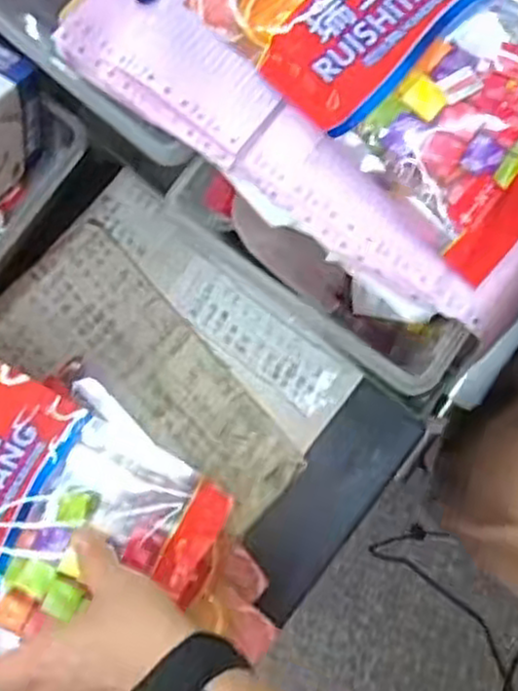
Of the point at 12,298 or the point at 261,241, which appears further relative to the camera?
the point at 12,298

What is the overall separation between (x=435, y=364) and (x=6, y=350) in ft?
1.201

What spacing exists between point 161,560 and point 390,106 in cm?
34.5

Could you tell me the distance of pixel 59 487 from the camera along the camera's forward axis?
56.4 centimetres

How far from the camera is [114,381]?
0.637 m

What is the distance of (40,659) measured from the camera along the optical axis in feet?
1.585

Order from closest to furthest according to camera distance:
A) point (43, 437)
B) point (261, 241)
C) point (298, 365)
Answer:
point (261, 241) → point (43, 437) → point (298, 365)

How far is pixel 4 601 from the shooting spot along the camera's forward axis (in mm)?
563

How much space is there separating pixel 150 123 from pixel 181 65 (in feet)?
0.133

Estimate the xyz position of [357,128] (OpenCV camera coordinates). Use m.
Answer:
(0.058, -0.127, 0.401)

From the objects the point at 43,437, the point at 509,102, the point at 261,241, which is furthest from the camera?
the point at 43,437

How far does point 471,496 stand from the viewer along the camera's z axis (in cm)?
62.3

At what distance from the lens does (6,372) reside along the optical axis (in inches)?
21.47

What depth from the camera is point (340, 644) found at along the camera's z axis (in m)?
1.254

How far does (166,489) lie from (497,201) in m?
0.308

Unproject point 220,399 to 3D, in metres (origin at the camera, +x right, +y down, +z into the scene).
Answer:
(-0.028, 0.036, 0.625)

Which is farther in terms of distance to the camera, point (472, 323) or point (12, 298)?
point (12, 298)

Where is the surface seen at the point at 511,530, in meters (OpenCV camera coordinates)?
(0.173, 0.118, 0.521)

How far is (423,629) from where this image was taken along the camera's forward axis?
4.041 ft

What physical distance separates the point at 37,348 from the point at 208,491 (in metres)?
0.196

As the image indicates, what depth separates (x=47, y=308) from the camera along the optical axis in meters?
0.642

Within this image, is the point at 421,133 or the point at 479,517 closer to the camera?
the point at 421,133

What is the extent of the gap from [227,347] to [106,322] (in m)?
0.105
